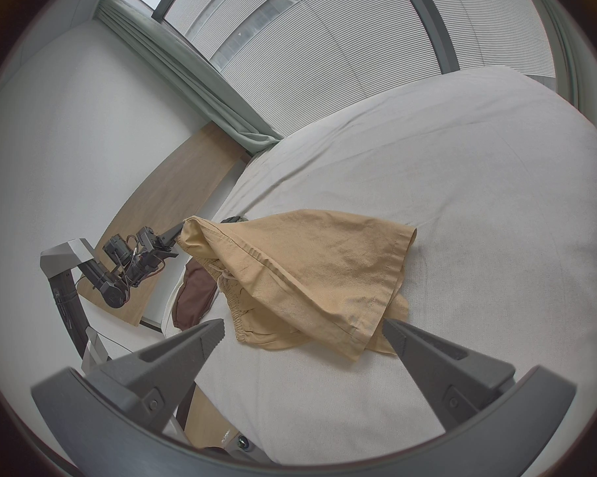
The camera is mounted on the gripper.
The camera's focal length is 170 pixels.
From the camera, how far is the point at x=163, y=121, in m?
0.868m
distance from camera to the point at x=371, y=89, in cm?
80.3cm
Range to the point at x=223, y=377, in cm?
31.2cm
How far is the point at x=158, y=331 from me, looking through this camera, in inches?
27.9in
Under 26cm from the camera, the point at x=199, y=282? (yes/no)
no
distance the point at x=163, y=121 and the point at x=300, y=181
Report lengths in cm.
120.6cm
